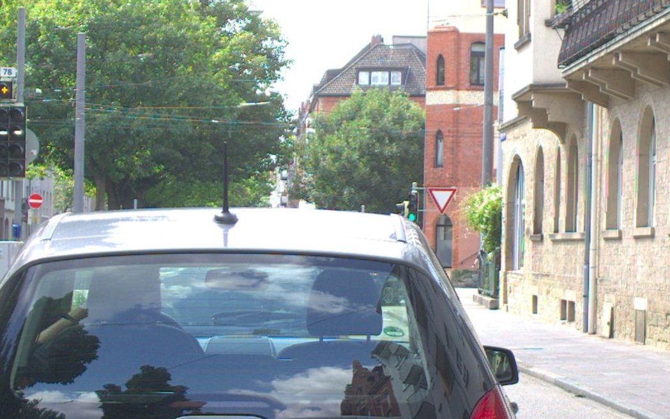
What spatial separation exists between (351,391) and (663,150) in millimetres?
30184

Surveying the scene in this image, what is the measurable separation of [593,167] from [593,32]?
6741 millimetres

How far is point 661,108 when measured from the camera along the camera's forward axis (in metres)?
35.0

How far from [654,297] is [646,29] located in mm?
5036

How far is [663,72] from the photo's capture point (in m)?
32.7

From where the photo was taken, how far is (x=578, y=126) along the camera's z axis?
43.6m

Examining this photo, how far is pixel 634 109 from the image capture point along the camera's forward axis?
3739 centimetres

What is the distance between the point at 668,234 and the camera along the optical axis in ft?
112

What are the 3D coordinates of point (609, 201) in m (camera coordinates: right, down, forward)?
(4.92, -0.14, 39.23)

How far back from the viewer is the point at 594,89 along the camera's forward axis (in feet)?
125

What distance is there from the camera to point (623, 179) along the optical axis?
38.7m

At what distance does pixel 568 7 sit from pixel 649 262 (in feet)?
23.3

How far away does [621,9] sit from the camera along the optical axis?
112 feet

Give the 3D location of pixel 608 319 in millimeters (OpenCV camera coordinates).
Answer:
(4871, 1943, 39053)

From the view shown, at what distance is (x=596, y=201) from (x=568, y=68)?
3290mm

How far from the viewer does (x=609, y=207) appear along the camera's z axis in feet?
129

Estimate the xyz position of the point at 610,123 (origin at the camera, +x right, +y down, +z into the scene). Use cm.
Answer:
(497, -154, 3965)

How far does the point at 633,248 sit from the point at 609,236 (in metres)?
2.35
